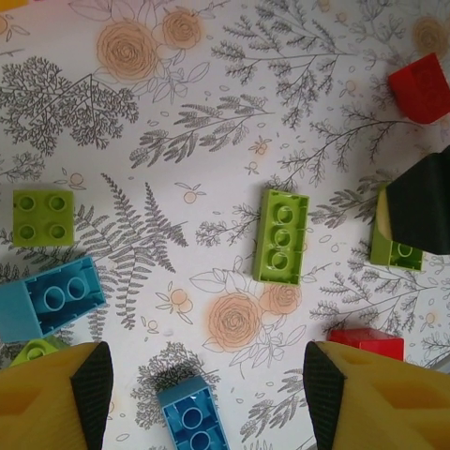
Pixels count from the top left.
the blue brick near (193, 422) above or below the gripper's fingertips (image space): below
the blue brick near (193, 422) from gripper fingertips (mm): 155
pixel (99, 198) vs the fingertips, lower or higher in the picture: higher
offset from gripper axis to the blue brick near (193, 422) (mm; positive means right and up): -7, -133
